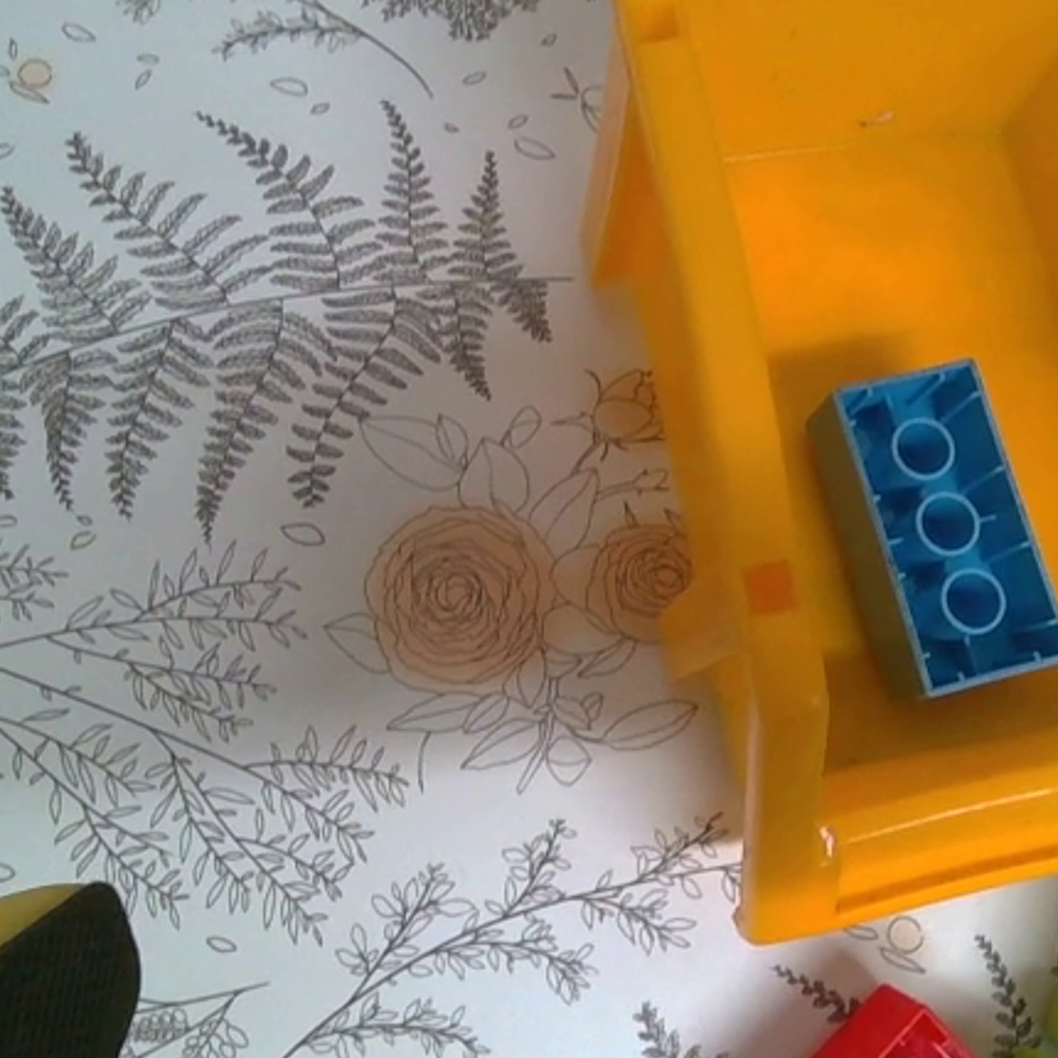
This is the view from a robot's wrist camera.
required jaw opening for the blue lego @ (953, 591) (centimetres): 4
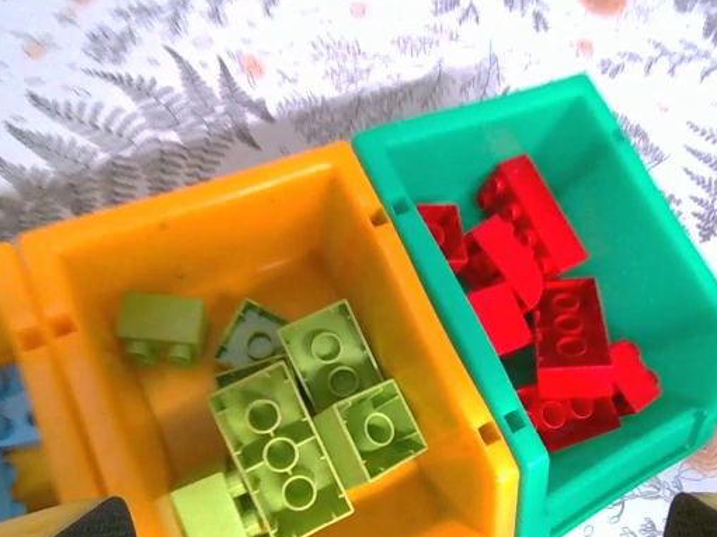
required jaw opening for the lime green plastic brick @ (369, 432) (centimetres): 4
